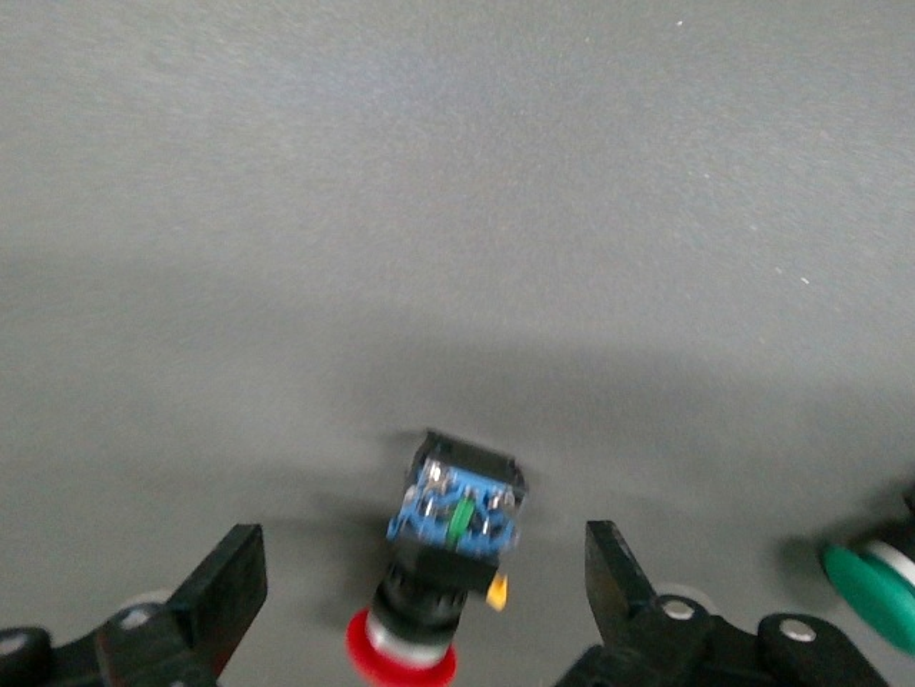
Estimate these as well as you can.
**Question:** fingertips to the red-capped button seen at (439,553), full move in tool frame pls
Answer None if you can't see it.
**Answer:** right: 4 mm, up: 1 mm, forward: 2 mm

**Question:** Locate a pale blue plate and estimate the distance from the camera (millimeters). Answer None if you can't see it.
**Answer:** None

